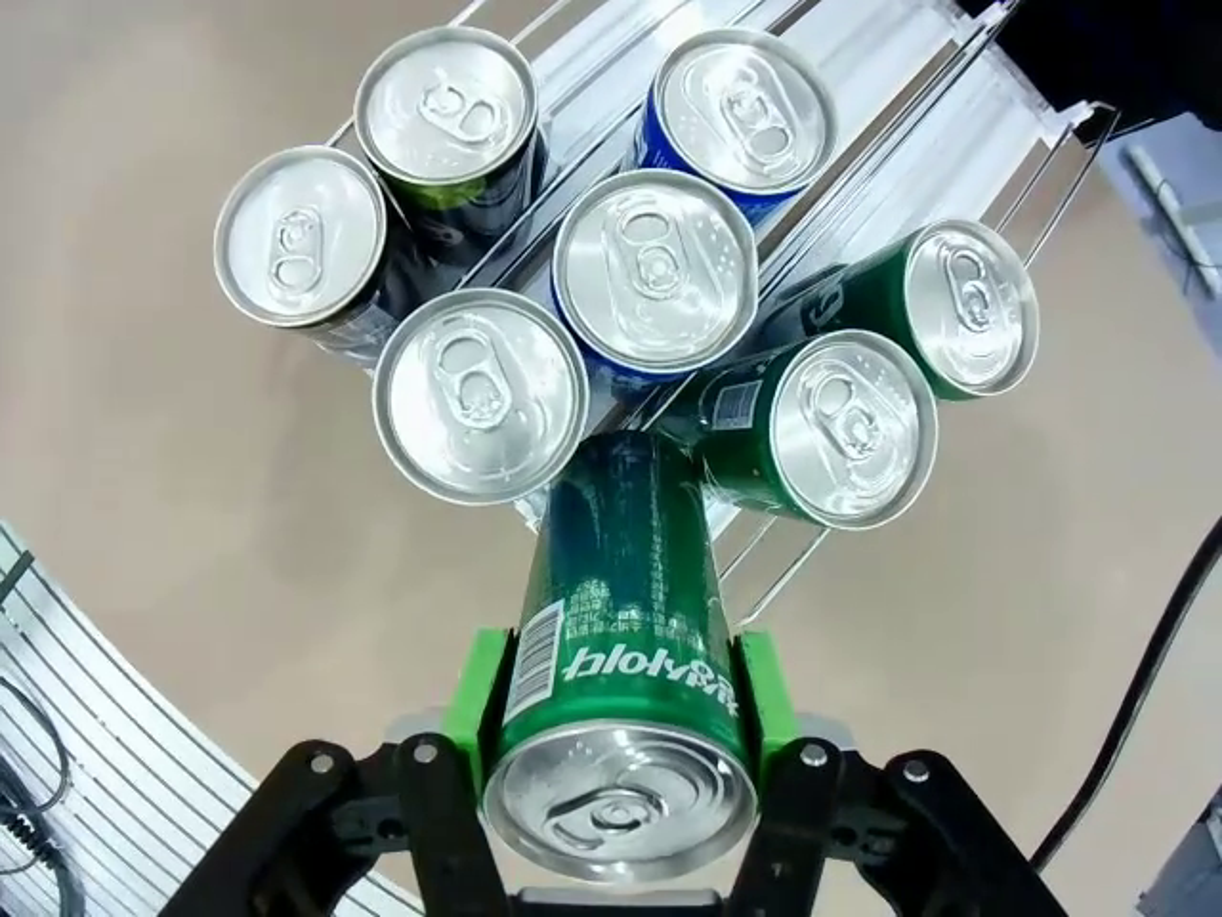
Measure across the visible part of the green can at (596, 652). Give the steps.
Physical size ≈ 4.3 cm
Endpoints: (519, 636), (734, 681)
Size in the image = √((734 - 519)² + (681 - 636)²) = 220 px
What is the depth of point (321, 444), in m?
0.294
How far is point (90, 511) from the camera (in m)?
0.282
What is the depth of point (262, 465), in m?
0.291
